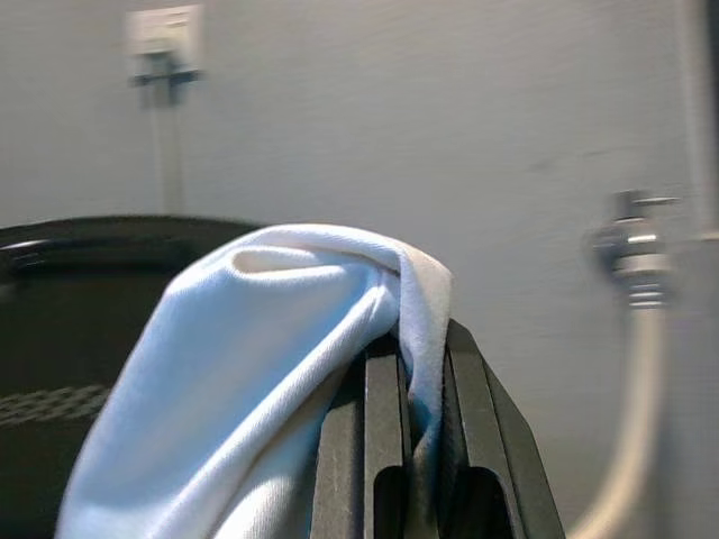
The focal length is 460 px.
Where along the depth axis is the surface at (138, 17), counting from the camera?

about 58.5 cm

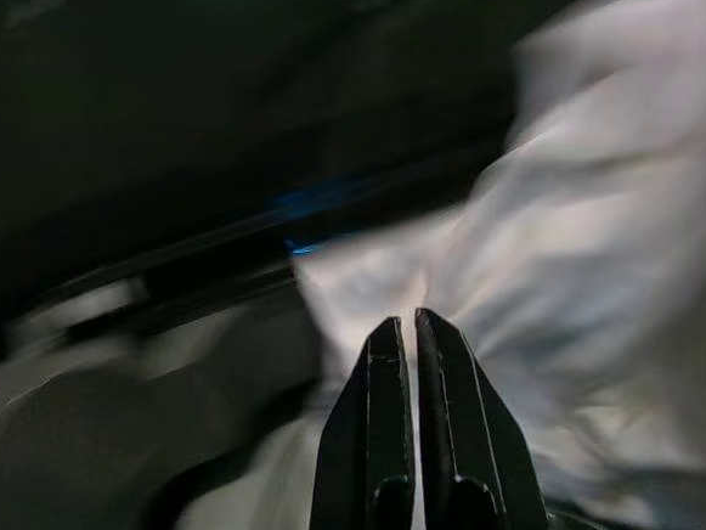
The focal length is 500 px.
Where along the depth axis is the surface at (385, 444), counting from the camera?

about 7.2 cm

